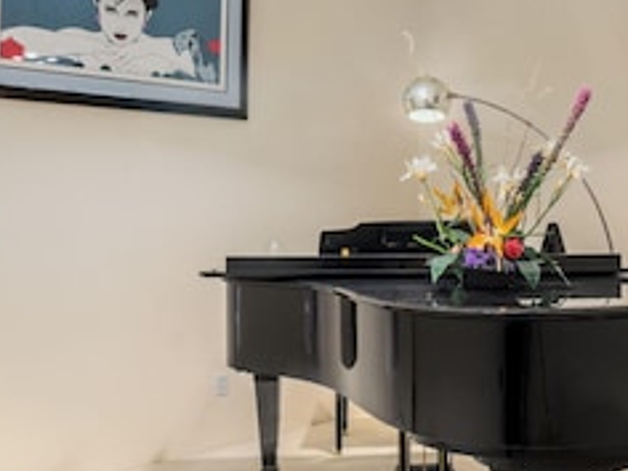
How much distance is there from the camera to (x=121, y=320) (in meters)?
3.87

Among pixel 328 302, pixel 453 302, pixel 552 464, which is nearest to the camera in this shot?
pixel 552 464

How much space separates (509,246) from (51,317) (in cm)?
225

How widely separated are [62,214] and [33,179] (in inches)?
7.2

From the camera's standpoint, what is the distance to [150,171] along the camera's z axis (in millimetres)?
3921

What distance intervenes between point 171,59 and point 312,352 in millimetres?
1809

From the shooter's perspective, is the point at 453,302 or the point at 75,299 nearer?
the point at 453,302

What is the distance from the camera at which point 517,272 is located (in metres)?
2.25

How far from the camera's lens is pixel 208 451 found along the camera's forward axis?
4.09 meters

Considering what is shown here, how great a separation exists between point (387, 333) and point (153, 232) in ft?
6.95

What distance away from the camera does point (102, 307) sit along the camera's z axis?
3815 millimetres

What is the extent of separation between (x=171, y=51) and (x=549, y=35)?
187 centimetres

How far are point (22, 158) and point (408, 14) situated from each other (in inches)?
90.6

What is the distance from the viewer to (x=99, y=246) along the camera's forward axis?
12.5 feet

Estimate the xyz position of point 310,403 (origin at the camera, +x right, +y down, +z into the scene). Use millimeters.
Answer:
(15, 933, 4420)

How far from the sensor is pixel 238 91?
4.10 m

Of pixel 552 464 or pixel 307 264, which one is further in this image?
pixel 307 264

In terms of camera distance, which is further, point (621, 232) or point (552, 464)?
point (621, 232)

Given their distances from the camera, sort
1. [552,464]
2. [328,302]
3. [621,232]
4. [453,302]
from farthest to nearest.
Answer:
1. [621,232]
2. [328,302]
3. [453,302]
4. [552,464]

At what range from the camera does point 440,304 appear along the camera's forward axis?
194cm

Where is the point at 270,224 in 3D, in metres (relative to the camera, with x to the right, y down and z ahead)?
(-0.19, -0.06, 4.24)

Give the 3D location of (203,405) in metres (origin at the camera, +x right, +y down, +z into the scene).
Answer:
(-0.50, 0.84, 4.09)

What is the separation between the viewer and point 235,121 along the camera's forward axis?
4.13 m
